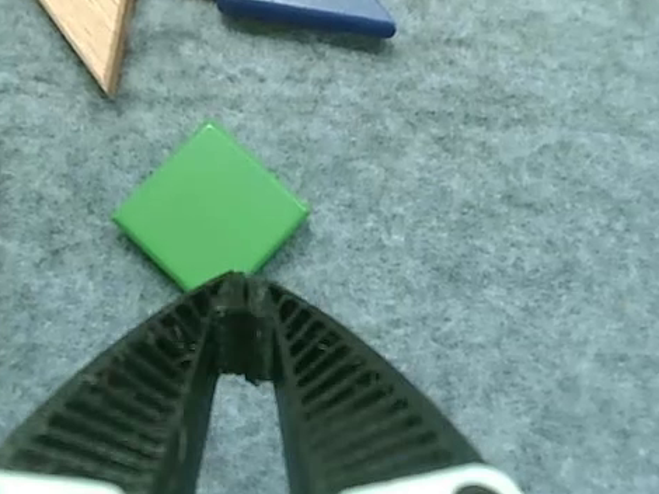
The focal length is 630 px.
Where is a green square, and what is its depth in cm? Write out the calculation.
Position in the image: (211, 205)
Edge pixels: (159, 267), (261, 165)
Apparent size = sqrt((261 - 159)^2 + (267 - 165)^2) = 144 px
Real size: about 3.5 cm
Distance = focal length * real size / apparent size = 630 * 3.5 / 144 = 15.3 cm
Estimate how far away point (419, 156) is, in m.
0.17
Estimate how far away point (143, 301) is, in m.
0.16
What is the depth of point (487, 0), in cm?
18.0
